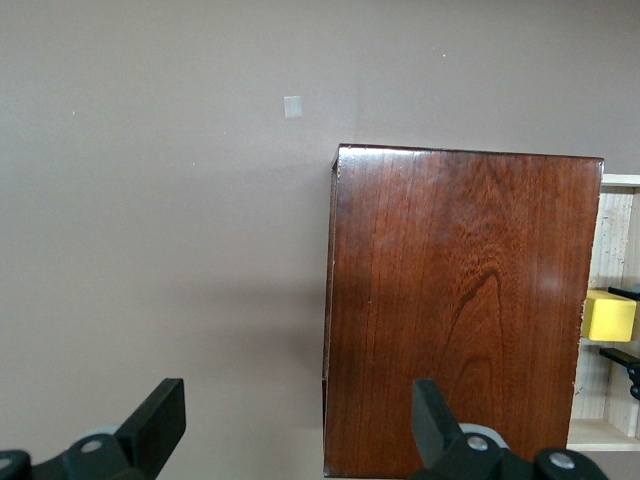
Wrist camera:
Q: For the next grasp on the yellow block located at column 610, row 314, shift left or shift right?
A: right
Q: Measured only along the gripper's pointing direction, how far away from the fingertips is the yellow block located at column 610, row 314? I need it in m. Just the number.
A: 0.263
